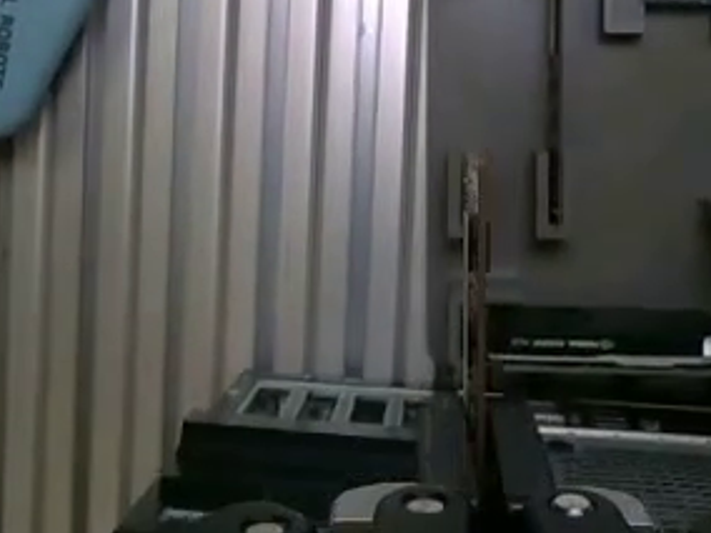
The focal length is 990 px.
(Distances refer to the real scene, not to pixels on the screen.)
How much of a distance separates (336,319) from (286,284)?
0.088 feet

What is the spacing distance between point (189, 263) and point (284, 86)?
0.089m

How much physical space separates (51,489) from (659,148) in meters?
0.309

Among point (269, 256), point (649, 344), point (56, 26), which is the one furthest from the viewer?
point (269, 256)

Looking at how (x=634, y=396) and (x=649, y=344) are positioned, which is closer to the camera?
(x=649, y=344)

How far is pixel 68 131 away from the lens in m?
0.440

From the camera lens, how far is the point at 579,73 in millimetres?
409

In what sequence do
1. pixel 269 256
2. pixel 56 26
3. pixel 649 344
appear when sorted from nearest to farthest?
pixel 649 344 < pixel 56 26 < pixel 269 256

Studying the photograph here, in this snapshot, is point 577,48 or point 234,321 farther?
point 234,321

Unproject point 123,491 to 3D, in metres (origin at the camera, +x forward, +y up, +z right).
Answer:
(0.461, -0.100, -0.103)

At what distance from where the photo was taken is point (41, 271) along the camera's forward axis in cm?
45.0

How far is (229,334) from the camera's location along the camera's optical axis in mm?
446

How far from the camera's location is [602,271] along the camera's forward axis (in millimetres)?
420

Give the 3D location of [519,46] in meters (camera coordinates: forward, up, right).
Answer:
(0.410, 0.093, 0.070)

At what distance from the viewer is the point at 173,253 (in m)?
0.444

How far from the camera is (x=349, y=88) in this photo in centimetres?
42.7

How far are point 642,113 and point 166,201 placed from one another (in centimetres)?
21.0

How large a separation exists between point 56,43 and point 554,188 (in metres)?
0.215

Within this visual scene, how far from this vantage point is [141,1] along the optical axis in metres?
0.430

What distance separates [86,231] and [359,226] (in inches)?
4.79

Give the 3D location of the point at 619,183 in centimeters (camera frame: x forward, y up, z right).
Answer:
(41.5, 3.5, 11.2)

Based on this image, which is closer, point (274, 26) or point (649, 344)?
point (649, 344)

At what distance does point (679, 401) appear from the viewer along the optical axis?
422mm
